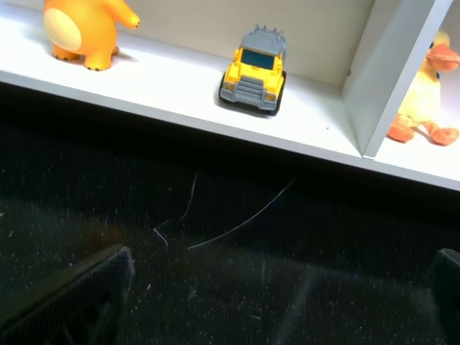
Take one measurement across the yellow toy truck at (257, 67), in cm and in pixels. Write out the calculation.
Physical size ~ 7.6 cm
Endpoints: (247, 105), (269, 29)
Size in pixels = sqrt((269 - 247)**2 + (105 - 29)**2) = 79 px
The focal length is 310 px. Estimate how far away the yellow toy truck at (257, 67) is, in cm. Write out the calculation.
Distance = focal length * physical size / size in pixels = 310 * 7.6 / 79 = 29.8 cm
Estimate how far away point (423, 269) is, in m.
0.327
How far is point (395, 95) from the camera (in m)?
0.270
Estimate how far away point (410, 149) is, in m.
0.337
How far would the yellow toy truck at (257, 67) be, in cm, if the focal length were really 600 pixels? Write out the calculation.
Distance = focal length * physical size / size in pixels = 600 * 7.6 / 79 = 57.7 cm
